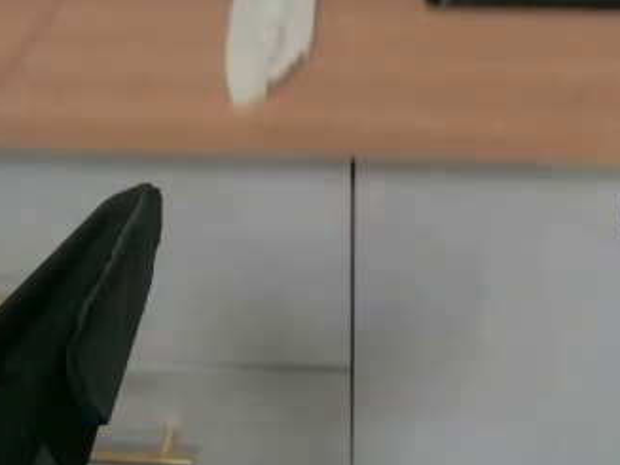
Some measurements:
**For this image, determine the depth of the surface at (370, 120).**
25.6 cm.

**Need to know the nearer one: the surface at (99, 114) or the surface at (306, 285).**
It looks like the surface at (99, 114) is nearer.

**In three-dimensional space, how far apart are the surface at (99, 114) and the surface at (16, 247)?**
It comes to 17.9 cm.

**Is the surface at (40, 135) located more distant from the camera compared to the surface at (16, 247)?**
nope

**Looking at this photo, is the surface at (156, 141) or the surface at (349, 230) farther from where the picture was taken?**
The surface at (349, 230) is more distant.

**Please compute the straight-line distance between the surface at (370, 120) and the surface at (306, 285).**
Just about 18.5 cm.

